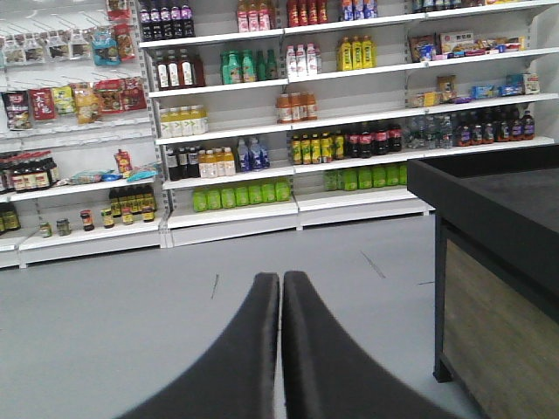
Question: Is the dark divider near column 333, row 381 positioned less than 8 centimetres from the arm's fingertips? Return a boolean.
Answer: True

